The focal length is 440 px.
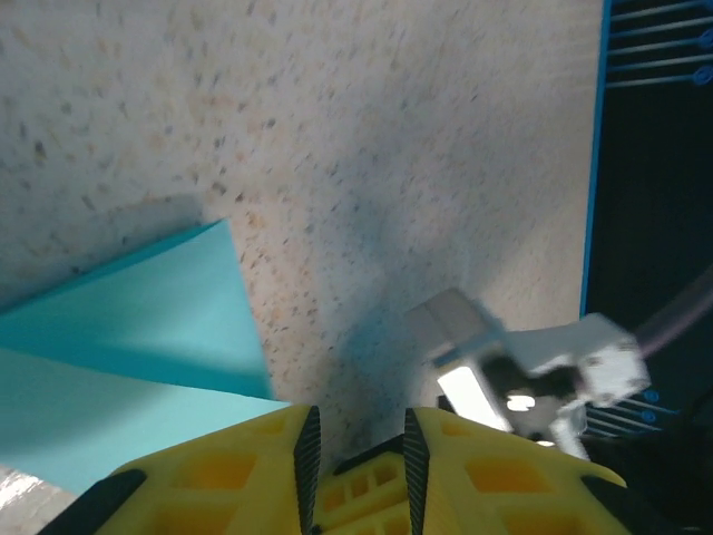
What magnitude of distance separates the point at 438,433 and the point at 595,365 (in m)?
0.07

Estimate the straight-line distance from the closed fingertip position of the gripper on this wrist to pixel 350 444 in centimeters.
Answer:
11.6

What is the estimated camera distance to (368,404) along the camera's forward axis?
8.10 inches

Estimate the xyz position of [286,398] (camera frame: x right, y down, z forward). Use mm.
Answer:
(-26, 49, 162)

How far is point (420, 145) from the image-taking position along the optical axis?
0.685 ft

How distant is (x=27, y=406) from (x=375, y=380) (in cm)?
14.1

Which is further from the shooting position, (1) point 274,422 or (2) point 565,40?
(2) point 565,40

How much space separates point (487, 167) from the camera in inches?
10.76

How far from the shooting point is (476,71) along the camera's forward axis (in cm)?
24.4

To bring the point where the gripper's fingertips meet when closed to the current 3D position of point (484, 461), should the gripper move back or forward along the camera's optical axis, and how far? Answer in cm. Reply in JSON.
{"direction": "back", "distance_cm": 2.5}

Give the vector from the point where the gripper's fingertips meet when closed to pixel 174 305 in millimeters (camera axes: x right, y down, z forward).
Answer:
(-52, -23, 28)

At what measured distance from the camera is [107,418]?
0.11 metres

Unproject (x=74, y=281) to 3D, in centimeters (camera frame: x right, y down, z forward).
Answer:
(-6.6, 0.3, 10.1)

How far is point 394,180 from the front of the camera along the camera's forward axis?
0.644ft

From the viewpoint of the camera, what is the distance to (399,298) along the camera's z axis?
214 mm

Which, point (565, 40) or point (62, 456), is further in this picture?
point (565, 40)

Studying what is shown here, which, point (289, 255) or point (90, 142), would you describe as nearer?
point (90, 142)

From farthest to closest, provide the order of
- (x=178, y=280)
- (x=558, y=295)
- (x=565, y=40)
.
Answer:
(x=558, y=295) > (x=565, y=40) > (x=178, y=280)

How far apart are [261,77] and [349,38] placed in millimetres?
47

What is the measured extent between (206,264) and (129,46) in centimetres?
5.9

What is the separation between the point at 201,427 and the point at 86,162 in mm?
83

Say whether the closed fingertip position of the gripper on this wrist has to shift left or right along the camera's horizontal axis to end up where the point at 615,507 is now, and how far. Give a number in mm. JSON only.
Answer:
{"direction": "right", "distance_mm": 32}

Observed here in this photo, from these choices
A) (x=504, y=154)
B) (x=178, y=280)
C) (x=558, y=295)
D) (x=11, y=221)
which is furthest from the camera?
(x=558, y=295)

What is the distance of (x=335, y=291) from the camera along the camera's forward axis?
0.18 meters

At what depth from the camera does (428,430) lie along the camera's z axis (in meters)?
0.08

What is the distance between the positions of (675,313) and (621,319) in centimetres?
55.0

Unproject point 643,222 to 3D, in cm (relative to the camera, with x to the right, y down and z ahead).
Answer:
(36.7, -5.7, 54.9)
